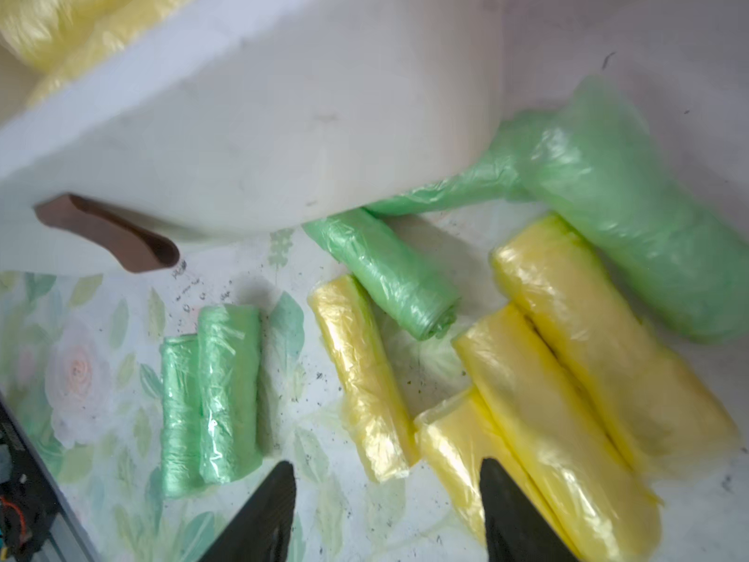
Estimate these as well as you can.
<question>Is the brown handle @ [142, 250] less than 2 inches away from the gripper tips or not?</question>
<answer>No.</answer>
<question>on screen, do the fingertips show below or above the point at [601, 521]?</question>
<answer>Above.</answer>
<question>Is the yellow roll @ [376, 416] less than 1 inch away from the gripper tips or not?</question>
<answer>No.</answer>
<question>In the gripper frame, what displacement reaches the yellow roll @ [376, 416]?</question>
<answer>0.2 inches left, 1.5 inches down and 2.2 inches forward.</answer>
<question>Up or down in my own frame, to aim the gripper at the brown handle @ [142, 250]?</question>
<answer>Up.</answer>
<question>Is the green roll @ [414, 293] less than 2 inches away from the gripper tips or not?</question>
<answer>No.</answer>
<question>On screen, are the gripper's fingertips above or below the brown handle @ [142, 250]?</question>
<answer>Below.</answer>
